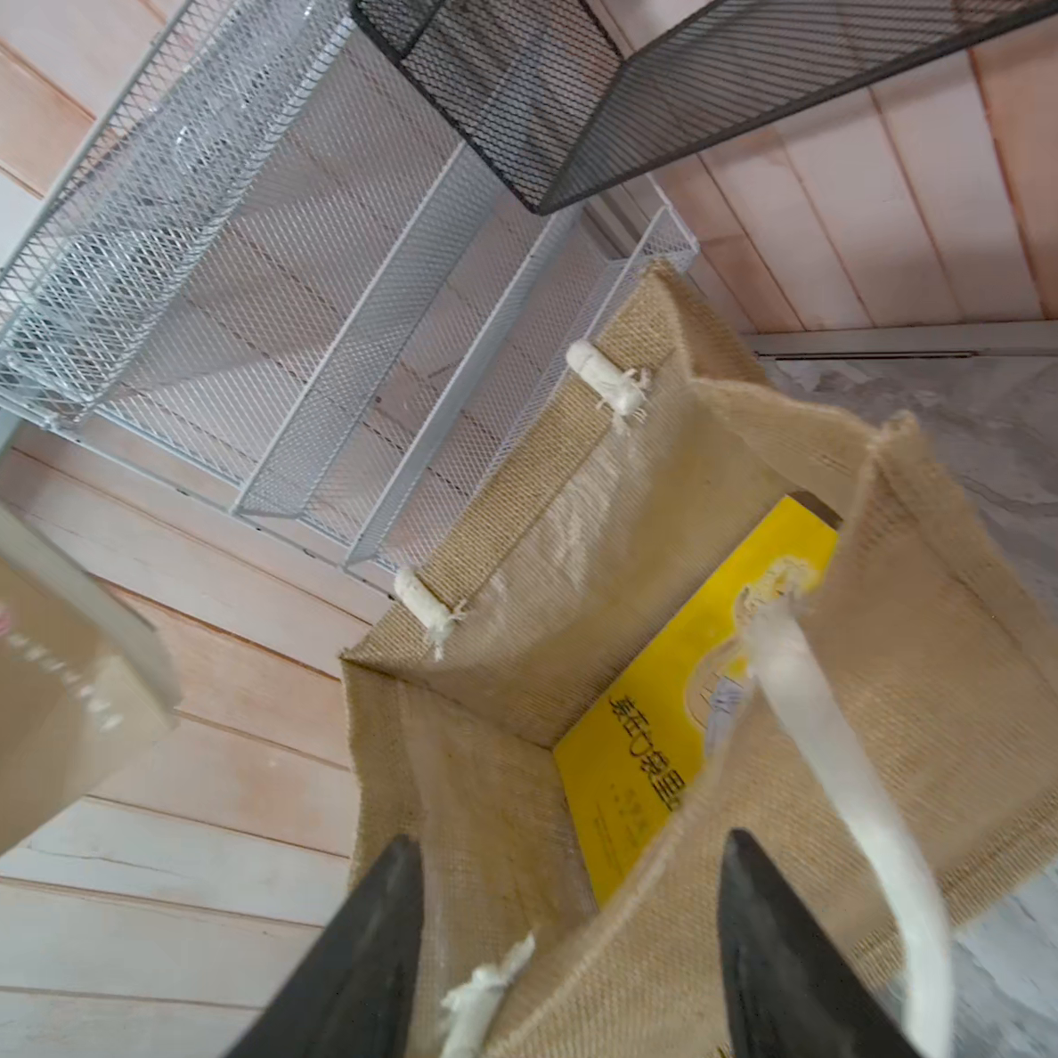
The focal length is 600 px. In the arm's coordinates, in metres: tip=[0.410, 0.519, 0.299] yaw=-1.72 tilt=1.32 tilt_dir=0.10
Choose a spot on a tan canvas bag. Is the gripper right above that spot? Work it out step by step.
Tan canvas bag: at (605, 521)
Where the gripper would land: (1052, 1031)
Gap right in the picture ≈ -0.066 m
Gap up in the picture ≈ 0.176 m
Picture right, in the arm's axes = (cos(yaw), sin(yaw)) = (cos(-1.72), sin(-1.72)) = (-0.149, -0.989)
Picture up, in the arm's axes = (-sin(yaw), cos(yaw)) = (0.989, -0.149)
Move = gap right × picture right + gap up × picture up = -0.066 × (-0.149, -0.989) + 0.176 × (0.989, -0.149) = (0.184, 0.039) m
New position = tip + move = (0.410, 0.519) + (0.184, 0.039) = (0.594, 0.558) m
Distance to move = √(0.184² + 0.039²) = 0.188 m
Lined up (within 0.02 m)? 0.188 ≥ 0.02, so no
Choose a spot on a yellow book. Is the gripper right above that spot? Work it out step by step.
Yellow book: at (629, 759)
Where the gripper would land: (1052, 1031)
Gap right in the picture ≈ -0.126 m
Gap up in the picture ≈ 0.109 m
Picture right, in the arm's axes = (cos(yaw), sin(yaw)) = (cos(-1.72), sin(-1.72)) = (-0.149, -0.989)
Picture up, in the arm's axes = (-sin(yaw), cos(yaw)) = (0.989, -0.149)
Move = gap right × picture right + gap up × picture up = -0.126 × (-0.149, -0.989) + 0.109 × (0.989, -0.149) = (0.127, 0.108) m
New position = tip + move = (0.410, 0.519) + (0.127, 0.108) = (0.537, 0.627) m
Distance to move = √(0.127² + 0.108²) = 0.167 m
Lined up (within 0.02 m)? 0.167 ≥ 0.02, so no
